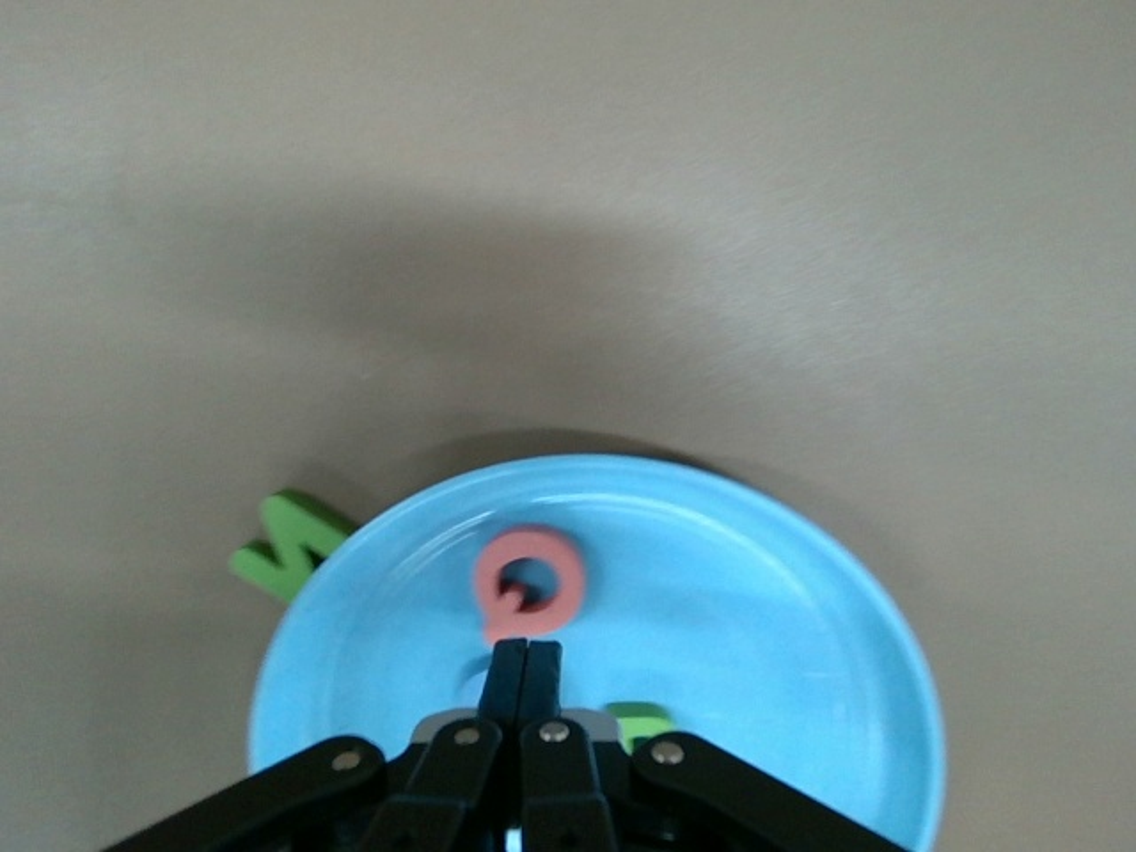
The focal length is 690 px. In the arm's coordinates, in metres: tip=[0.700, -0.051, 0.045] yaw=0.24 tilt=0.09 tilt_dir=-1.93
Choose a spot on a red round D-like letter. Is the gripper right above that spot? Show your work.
Red round D-like letter: at (526, 579)
Where the gripper would land: (540, 605)
Gap right in the picture ≈ -0.004 m
Gap up in the picture ≈ 0.007 m
Picture right, in the arm's axes = (cos(yaw), sin(yaw)) = (cos(0.24), sin(0.24)) = (0.971, 0.238)
Picture up, in the arm's axes = (-sin(yaw), cos(yaw)) = (-0.238, 0.971)
Move = gap right * picture right + gap up * picture up = -0.004 * (0.971, 0.238) + 0.007 * (-0.238, 0.971) = (-0.006, 0.006) m
Goal = tip + move = (0.700, -0.051) + (-0.006, 0.006) = (0.694, -0.045) m
Length of the move = sqrt((-0.006)^2 + 0.006^2) = 0.008 m
Lined up (within 0.02 m)? 0.008 < 0.02, so yes
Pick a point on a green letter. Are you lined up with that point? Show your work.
Green letter: at (639, 721)
Where the gripper would land: (540, 605)
Gap right in the picture ≈ 0.029 m
Gap up in the picture ≈ -0.037 m
Picture right, in the arm's axes = (cos(yaw), sin(yaw)) = (cos(0.24), sin(0.24)) = (0.971, 0.238)
Picture up, in the arm's axes = (-sin(yaw), cos(yaw)) = (-0.238, 0.971)
Move = gap right * picture right + gap up * picture up = 0.029 * (0.971, 0.238) + (-0.037) * (-0.238, 0.971) = (0.037, -0.029) m
Goal = tip + move = (0.700, -0.051) + (0.037, -0.029) = (0.737, -0.080) m
Length of the move = sqrt(0.037^2 + (-0.029)^2) = 0.047 m
Lined up (within 0.02 m)? 0.047 >= 0.02, so no
